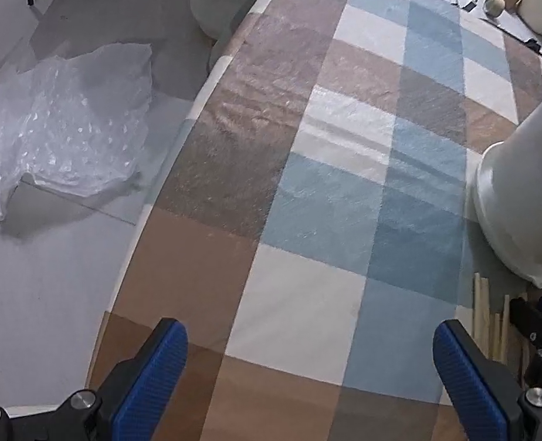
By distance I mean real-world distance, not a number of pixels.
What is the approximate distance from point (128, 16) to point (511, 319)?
905 mm

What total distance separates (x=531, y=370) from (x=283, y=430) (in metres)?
0.133

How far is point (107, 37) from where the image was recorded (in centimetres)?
68.0

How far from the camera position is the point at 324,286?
193 mm

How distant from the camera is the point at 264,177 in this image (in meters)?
0.212

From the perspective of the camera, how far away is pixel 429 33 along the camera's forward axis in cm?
30.0

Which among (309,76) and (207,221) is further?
(309,76)

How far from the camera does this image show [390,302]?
0.195 metres

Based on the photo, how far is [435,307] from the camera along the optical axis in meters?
0.197

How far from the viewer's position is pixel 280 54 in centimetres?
25.2

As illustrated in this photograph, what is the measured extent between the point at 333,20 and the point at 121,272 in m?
0.261

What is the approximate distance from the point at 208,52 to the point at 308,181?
59.5 centimetres

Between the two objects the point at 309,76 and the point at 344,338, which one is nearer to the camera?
the point at 344,338

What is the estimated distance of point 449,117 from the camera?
257mm

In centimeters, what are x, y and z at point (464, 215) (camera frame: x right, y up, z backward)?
(13.2, 0.4, -22.4)

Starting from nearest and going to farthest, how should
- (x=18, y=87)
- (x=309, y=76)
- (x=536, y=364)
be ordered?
(x=536, y=364) < (x=309, y=76) < (x=18, y=87)

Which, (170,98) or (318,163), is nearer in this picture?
(318,163)

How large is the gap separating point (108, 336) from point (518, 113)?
380 millimetres

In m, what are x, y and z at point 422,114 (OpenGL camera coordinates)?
(0.114, 0.082, -0.252)

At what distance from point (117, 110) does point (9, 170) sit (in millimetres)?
229

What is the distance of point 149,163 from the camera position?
582 mm

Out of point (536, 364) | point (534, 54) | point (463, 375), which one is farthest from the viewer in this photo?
point (534, 54)

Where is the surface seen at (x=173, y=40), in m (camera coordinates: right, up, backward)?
(-0.218, 0.386, -0.692)
